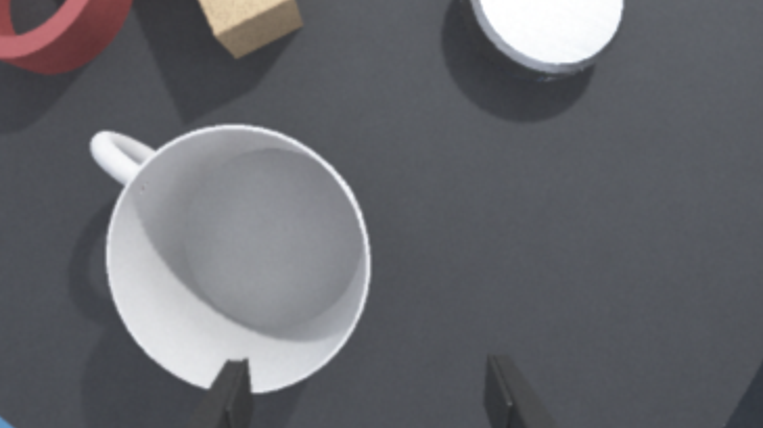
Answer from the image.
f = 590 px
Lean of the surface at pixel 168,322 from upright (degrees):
0
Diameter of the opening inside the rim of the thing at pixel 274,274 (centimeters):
10
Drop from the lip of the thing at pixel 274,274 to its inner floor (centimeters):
10
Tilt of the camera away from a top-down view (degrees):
4
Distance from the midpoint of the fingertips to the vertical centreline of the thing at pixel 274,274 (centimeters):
5
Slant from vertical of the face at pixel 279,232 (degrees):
90
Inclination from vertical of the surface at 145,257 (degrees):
0
